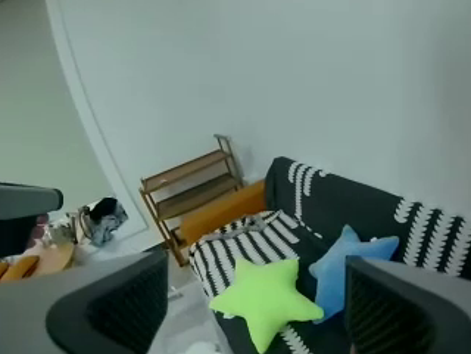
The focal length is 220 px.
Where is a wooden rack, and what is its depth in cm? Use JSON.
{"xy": [184, 202], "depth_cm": 158.2}
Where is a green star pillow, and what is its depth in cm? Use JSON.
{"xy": [262, 297], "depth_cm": 63.9}
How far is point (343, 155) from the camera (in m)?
0.830
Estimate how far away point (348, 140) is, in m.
0.785
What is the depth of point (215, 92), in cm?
177.1
